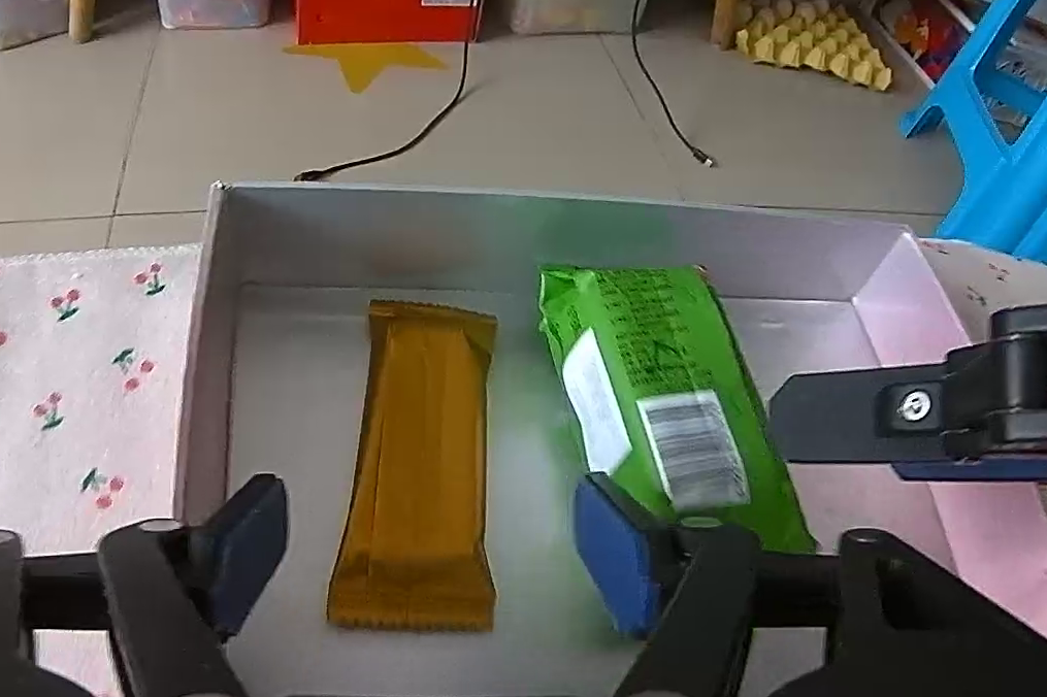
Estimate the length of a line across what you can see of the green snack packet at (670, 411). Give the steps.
Real size ≈ 4.8 cm
Opposite edges: (583, 446), (751, 381)
Apparent size = √((751 - 583)² + (446 - 381)²) = 180 px
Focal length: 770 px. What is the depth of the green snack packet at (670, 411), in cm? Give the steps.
Distance from the camera = focal length · real size / apparent size = 770 · 4.8 / 180 = 20.5 cm
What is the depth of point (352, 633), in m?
0.183
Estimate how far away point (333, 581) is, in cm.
18.2
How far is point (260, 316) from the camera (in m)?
0.235
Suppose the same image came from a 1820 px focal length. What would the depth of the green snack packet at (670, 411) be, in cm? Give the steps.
Distance from the camera = focal length · real size / apparent size = 1820 · 4.8 / 180 = 48.5 cm
